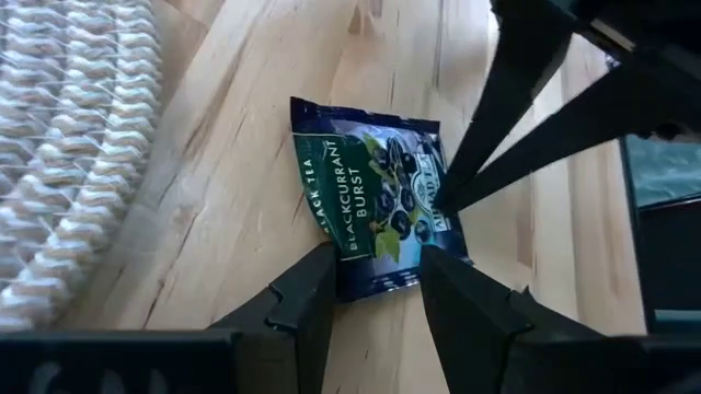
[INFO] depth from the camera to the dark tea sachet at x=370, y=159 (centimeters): 12.3
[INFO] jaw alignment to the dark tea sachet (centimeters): left by 0.4 and up by 2.6
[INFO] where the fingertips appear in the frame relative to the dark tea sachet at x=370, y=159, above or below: below
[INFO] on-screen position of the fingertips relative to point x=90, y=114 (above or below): below
